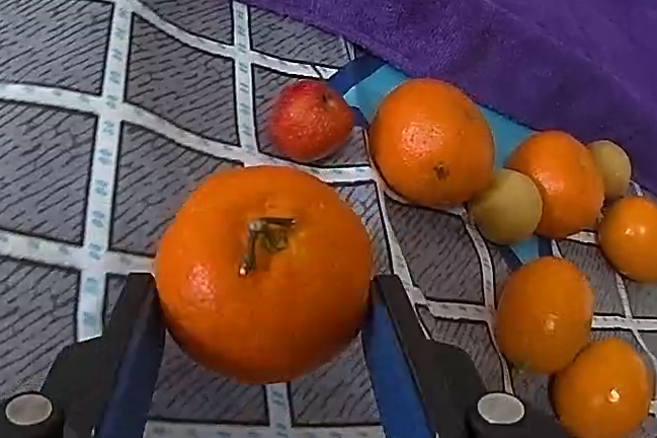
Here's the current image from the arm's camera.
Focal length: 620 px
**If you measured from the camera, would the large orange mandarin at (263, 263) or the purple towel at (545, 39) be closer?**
The large orange mandarin, I think.

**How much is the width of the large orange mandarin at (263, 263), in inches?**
Close to 1.5 inches.

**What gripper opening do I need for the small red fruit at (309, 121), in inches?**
I'd put it at 0.9 inches.

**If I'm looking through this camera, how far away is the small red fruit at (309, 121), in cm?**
17.0 centimeters, roughly.

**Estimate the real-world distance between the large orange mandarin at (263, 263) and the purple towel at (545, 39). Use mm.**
roughly 173 millimeters

